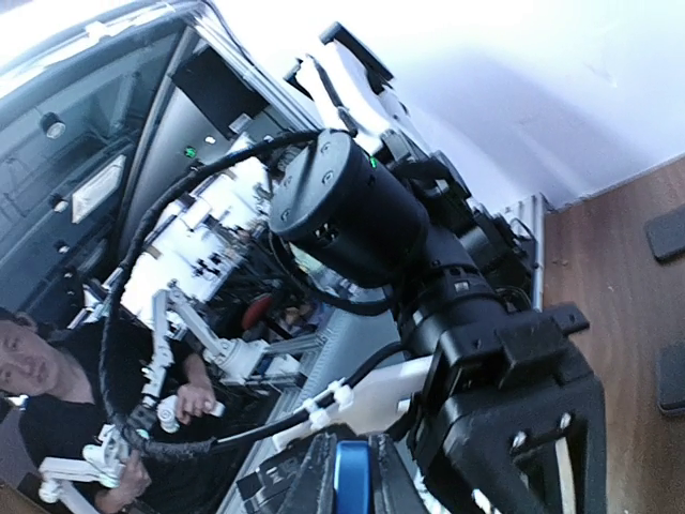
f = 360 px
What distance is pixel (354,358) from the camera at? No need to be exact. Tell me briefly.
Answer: The z-distance from the camera to pixel (354,358) is 69 cm.
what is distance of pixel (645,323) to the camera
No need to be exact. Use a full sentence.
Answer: From the look of it, pixel (645,323) is 29 cm from the camera.
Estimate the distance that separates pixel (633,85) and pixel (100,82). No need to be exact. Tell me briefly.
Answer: distance from pixel (633,85) to pixel (100,82) is roughly 365 cm
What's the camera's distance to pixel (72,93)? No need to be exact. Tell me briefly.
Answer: From the lens, pixel (72,93) is about 231 cm away.
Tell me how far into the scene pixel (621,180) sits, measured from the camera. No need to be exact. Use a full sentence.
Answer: From the viewpoint of this photo, pixel (621,180) is 50 cm away.
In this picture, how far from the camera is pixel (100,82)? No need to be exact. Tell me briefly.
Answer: From the lens, pixel (100,82) is about 251 cm away.
